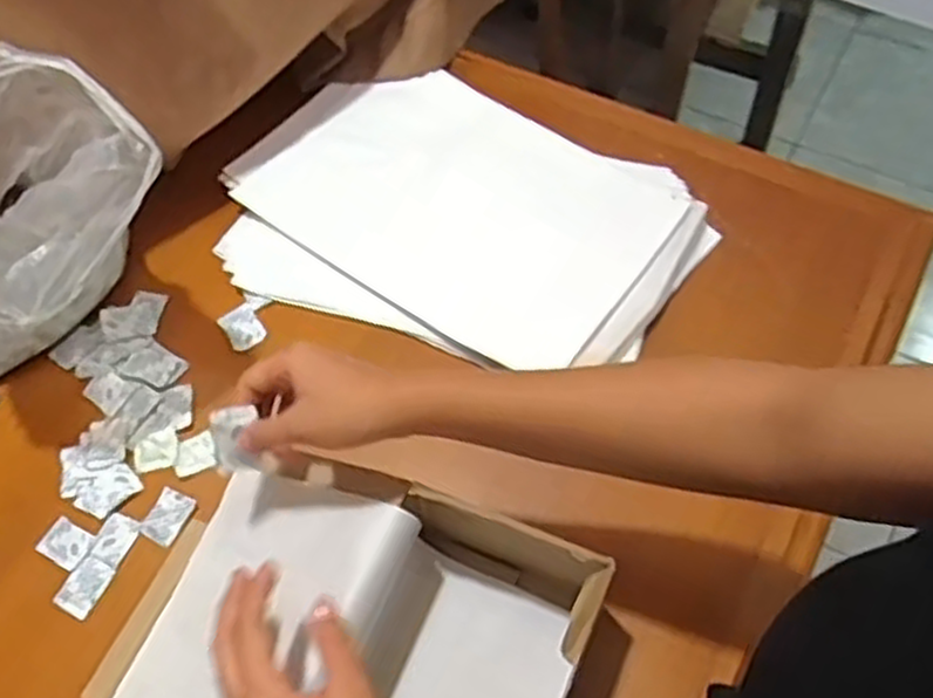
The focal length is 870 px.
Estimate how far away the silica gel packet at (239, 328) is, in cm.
72.6
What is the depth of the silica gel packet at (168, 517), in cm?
64.1
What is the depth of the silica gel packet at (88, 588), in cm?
62.0
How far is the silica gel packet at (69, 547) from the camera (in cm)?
63.6
